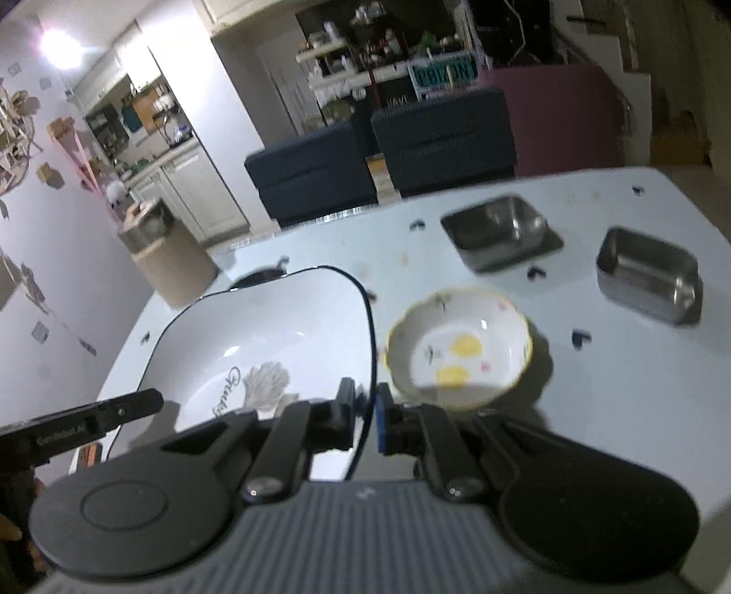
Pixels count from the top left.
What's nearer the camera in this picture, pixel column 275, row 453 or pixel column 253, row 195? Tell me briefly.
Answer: Pixel column 275, row 453.
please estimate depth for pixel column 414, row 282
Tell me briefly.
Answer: Close to 0.474 meters.
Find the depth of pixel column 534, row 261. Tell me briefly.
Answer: I'd say 0.422 meters.
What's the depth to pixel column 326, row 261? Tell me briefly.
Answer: I'd estimate 0.584 meters.
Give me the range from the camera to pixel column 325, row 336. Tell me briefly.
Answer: Pixel column 325, row 336 sits about 0.193 meters away.
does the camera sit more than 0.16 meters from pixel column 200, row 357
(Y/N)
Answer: Y
